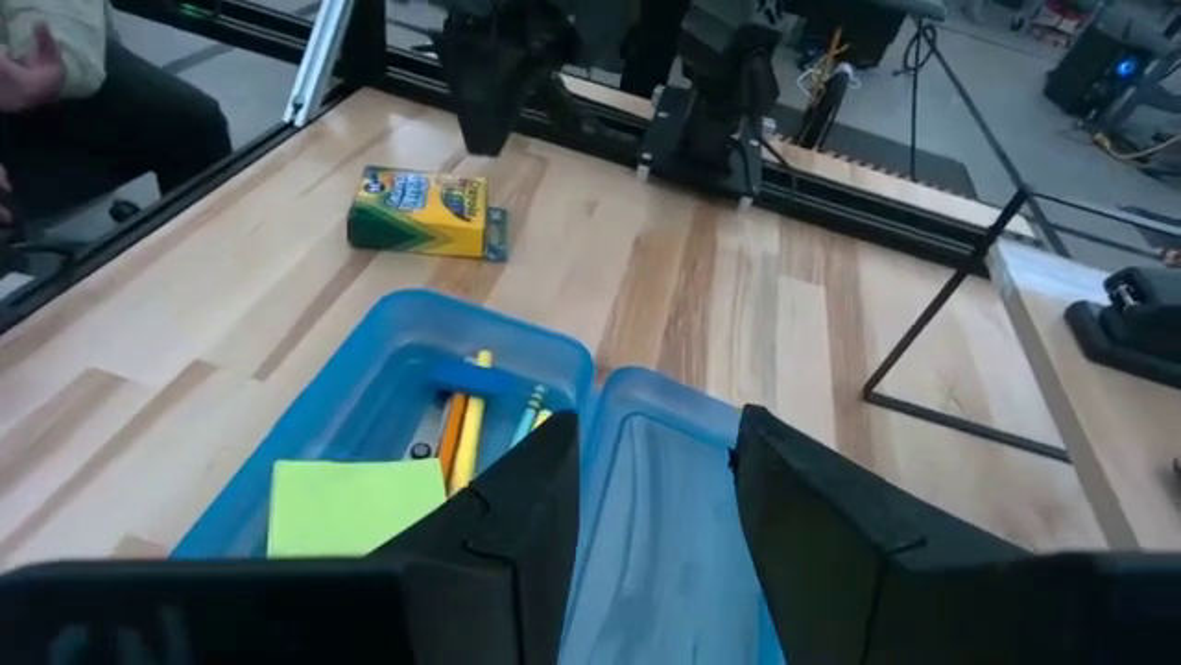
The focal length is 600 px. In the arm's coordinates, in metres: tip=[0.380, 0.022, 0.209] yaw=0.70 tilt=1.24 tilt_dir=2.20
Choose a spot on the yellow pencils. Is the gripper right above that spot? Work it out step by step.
Yellow pencils: at (467, 435)
Spot straight below the gripper: below the image
Offset right in the image ≈ -0.044 m
Offset up in the image ≈ 0.147 m
Image right, in the arm's axes = (cos(yaw), sin(yaw)) = (cos(0.70), sin(0.70)) = (0.765, 0.644)
Image up, in the arm's axes = (-sin(yaw), cos(yaw)) = (-0.644, 0.765)
Move = offset right × image right + offset up × image up = -0.044 × (0.765, 0.644) + 0.147 × (-0.644, 0.765) = (-0.128, 0.084) m
New position = tip + move = (0.380, 0.022) + (-0.128, 0.084) = (0.252, 0.106) m
Distance to move = √((-0.128)² + 0.084²) = 0.153 m
Lined up (within 0.02 m)? 0.153 ≥ 0.02, so no
